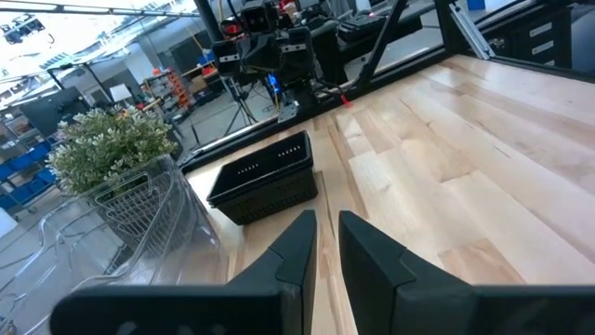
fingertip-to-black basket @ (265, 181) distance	30 centimeters
